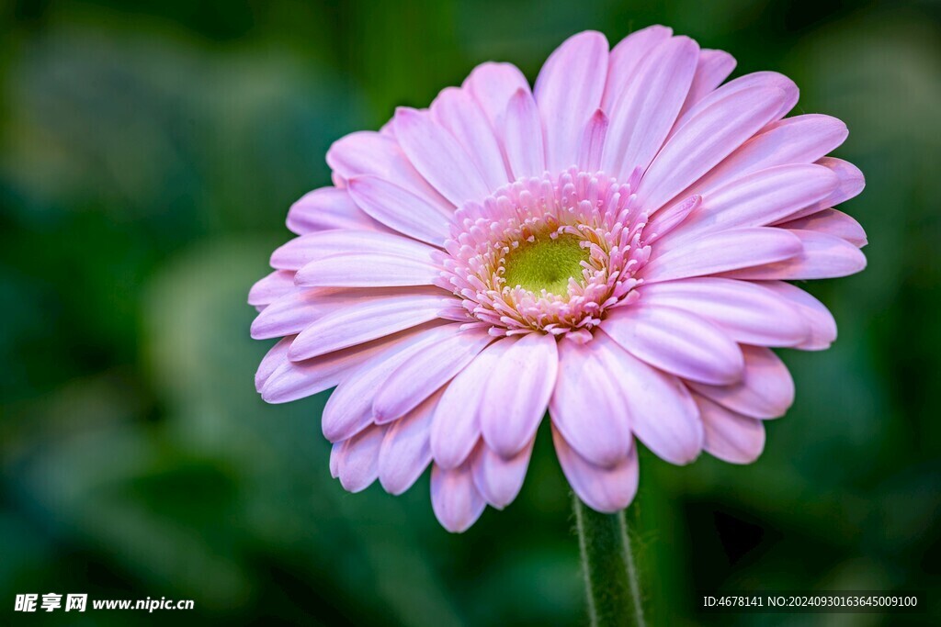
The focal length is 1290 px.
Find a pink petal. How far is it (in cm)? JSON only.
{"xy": [755, 201], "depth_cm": 17.9}
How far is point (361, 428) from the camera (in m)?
0.180
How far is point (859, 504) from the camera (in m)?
0.237
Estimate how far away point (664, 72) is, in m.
0.196
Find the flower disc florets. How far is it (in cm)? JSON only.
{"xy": [547, 253], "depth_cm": 21.3}
